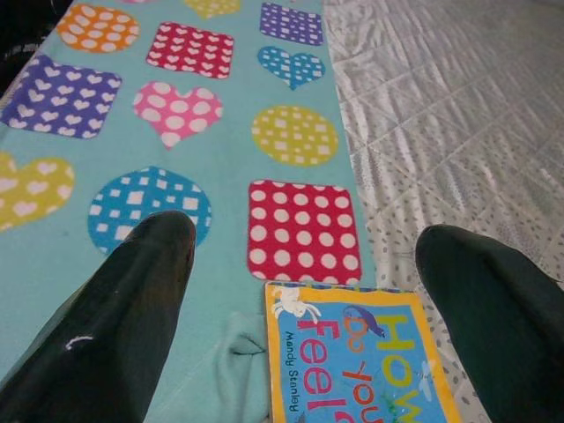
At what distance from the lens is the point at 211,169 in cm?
47.4

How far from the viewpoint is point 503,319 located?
0.222 feet

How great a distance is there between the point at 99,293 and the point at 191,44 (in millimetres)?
670

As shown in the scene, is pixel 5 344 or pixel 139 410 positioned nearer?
pixel 139 410

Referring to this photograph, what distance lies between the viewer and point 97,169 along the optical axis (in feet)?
1.42

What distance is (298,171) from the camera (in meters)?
0.50

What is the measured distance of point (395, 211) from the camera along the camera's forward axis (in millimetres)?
500

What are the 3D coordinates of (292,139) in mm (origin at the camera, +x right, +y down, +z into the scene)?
(10, -109, 543)

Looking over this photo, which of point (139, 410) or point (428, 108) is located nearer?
point (139, 410)

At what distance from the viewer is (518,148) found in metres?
0.67

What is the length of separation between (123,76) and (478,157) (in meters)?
0.60

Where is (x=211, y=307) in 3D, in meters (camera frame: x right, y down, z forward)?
(-0.074, 0.096, 0.360)

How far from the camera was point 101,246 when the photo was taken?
37.6cm

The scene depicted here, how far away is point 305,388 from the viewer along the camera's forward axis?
319 mm

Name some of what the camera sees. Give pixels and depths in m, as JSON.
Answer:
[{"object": "book", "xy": [361, 361], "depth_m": 0.351}]

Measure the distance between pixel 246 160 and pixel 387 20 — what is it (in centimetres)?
64.5

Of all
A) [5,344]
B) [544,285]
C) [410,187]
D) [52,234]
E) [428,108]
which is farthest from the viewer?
[428,108]

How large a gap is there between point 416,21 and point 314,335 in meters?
0.91
